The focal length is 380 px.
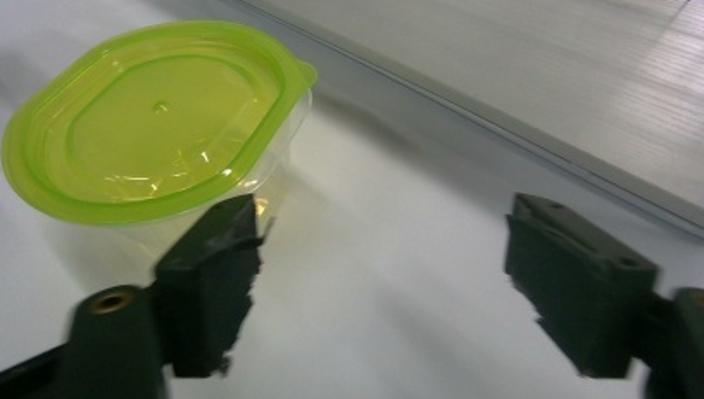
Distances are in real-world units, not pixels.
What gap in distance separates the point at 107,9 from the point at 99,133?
0.23 m

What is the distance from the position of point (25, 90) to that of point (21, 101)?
0.01m

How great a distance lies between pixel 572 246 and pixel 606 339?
18mm

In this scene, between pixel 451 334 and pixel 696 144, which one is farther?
pixel 696 144

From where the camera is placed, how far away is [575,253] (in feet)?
0.24

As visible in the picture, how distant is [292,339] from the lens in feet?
0.49

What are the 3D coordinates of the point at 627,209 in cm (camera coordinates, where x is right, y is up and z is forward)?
(12.5, -0.5, 16.9)

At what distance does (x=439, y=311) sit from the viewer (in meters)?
0.15

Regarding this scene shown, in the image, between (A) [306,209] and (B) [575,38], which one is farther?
(B) [575,38]

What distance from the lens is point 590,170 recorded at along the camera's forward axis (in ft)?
0.56

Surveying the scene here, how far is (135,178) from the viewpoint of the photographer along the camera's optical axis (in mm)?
126

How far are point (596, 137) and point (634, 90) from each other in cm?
4.2

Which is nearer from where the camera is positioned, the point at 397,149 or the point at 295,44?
the point at 397,149

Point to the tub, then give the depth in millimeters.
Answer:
(159, 120), 140 millimeters

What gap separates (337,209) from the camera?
7.15 inches

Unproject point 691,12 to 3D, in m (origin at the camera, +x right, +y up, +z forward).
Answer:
(0.201, 0.110, 0.221)

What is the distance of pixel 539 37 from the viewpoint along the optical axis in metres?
0.22

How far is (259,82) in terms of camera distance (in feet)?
0.49
